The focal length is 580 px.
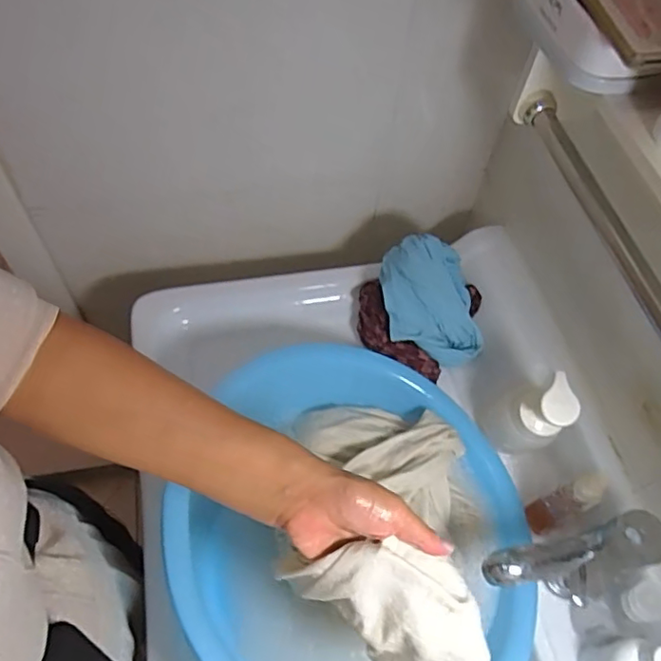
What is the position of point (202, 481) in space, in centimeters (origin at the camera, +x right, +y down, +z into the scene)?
(-8.7, 10.3, 39.3)

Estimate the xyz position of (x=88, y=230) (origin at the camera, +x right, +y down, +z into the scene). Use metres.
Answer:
(-0.321, -0.133, 0.766)

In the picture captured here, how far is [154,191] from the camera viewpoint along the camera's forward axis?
0.765m

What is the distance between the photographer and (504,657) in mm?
531

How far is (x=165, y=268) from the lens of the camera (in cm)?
82.5

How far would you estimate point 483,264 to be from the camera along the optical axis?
2.462ft

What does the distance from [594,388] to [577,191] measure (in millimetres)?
271

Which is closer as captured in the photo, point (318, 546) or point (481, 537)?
point (318, 546)

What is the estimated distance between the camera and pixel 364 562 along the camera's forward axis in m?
0.392

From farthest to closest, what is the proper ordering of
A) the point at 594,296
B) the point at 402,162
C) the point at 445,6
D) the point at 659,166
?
the point at 402,162, the point at 594,296, the point at 445,6, the point at 659,166

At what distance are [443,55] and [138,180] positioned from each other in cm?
40.9

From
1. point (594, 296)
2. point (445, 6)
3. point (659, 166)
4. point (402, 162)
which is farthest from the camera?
point (402, 162)

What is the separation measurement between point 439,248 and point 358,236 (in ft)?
0.591

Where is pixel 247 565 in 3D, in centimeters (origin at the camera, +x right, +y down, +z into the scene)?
(-8.4, 23.9, 58.6)

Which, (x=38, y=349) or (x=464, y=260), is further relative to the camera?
(x=464, y=260)

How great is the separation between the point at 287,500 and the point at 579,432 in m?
0.374

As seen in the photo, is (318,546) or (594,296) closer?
(318,546)

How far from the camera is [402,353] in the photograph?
0.677 meters

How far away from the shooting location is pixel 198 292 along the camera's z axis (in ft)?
2.357

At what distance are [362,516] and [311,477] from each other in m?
0.043

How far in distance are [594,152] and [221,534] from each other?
1.737 ft

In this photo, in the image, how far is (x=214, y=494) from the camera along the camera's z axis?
0.396 meters

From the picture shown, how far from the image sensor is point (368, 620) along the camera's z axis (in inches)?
15.93
